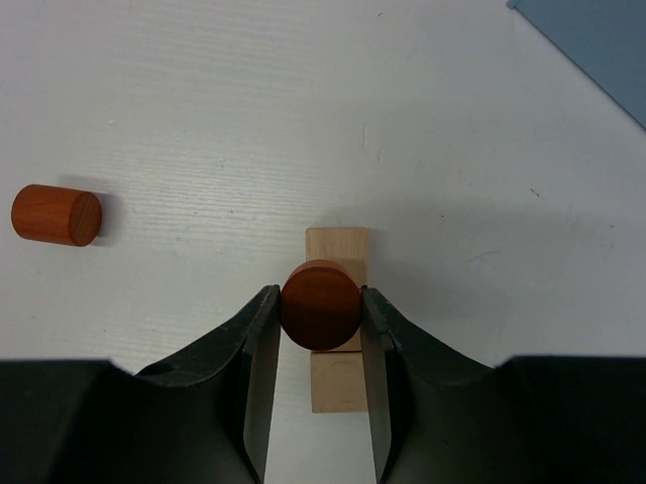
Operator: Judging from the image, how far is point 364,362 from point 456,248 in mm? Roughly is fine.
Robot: About 112 mm.
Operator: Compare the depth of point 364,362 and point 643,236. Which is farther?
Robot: The more distant is point 643,236.
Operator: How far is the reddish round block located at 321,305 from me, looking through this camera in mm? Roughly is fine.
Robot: Close to 133 mm.
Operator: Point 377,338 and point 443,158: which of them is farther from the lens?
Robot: Farther: point 443,158
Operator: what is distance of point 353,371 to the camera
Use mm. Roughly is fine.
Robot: Estimated at 191 mm.
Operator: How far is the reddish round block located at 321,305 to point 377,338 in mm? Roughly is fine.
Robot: roughly 36 mm
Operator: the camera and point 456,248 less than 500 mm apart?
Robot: yes
